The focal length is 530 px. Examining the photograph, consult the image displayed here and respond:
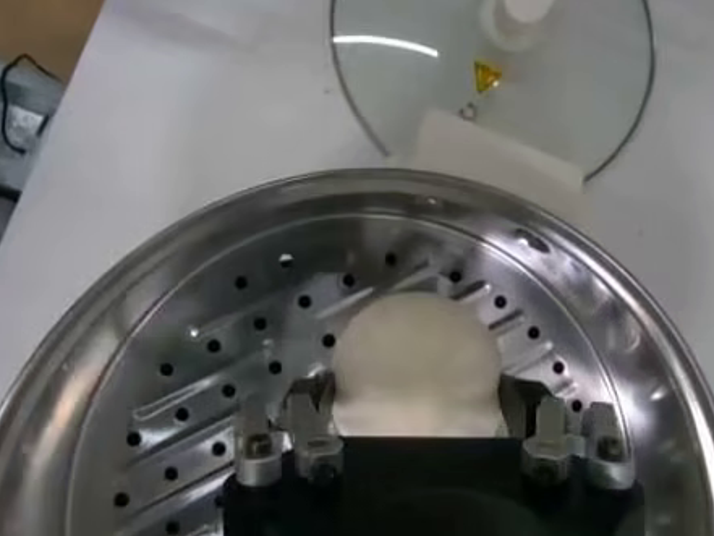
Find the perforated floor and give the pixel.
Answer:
(193, 334)

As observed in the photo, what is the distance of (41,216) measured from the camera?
40.7cm

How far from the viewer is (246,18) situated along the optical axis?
0.427 metres

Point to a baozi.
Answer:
(410, 358)

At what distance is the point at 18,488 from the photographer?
8.08 inches

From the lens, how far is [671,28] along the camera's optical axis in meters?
0.454

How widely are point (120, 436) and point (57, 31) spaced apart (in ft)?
3.765

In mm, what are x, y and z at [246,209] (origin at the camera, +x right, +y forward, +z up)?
(-41, 205, 22)

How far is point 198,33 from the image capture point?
0.424 meters

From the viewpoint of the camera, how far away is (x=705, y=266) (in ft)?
1.450

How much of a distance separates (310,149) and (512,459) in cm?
31.9

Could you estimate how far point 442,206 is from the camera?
0.221 metres

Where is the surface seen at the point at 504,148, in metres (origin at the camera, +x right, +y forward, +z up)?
(0.068, 0.237, 0.055)

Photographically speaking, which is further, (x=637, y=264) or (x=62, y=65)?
(x=62, y=65)

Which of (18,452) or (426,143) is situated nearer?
(18,452)

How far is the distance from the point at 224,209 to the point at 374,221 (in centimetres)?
6.8

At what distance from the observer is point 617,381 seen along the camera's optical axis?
0.253 metres

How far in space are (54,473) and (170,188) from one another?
236 mm

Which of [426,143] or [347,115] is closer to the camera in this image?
[426,143]
